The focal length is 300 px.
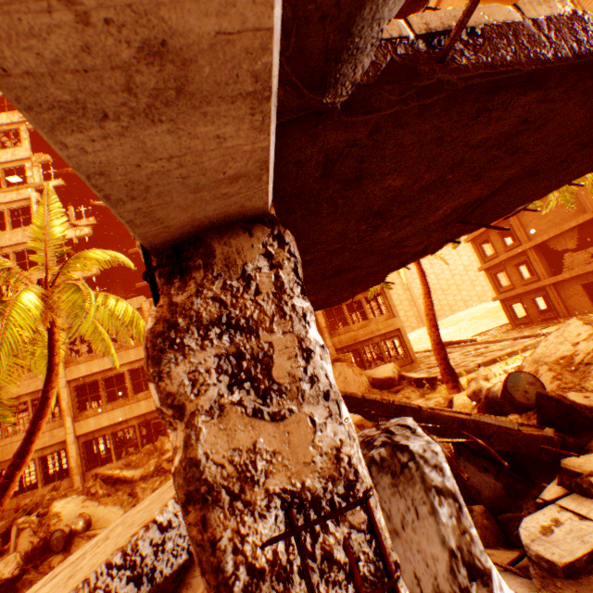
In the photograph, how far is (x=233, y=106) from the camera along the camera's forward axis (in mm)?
594

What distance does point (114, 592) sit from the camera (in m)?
2.53

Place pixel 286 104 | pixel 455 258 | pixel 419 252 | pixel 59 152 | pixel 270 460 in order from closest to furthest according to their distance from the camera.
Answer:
pixel 59 152, pixel 270 460, pixel 286 104, pixel 419 252, pixel 455 258

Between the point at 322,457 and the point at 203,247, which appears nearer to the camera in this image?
the point at 322,457

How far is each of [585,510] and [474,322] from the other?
1713 inches

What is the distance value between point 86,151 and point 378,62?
1146 millimetres

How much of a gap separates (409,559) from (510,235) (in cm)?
3552

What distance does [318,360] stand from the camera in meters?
0.96

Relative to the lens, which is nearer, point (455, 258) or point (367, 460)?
point (367, 460)

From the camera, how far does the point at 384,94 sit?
1192 mm

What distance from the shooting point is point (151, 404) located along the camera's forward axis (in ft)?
54.6

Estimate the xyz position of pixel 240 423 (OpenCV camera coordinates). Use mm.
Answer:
(-165, 374, 871)

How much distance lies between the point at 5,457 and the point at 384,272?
21.4m

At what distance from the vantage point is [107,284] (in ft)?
91.1

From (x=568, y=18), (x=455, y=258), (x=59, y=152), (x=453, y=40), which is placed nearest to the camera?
(x=59, y=152)

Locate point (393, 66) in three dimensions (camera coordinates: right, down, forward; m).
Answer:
(0.39, -0.92, 1.19)

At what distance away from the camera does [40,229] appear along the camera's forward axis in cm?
728

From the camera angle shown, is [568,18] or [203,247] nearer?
[203,247]

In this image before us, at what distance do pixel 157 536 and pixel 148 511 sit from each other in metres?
0.61

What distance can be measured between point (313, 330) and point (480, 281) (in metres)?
83.8

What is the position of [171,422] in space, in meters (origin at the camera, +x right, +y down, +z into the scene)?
(-0.38, 0.38, 0.91)

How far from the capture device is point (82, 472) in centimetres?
1559

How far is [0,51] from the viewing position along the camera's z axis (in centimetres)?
40
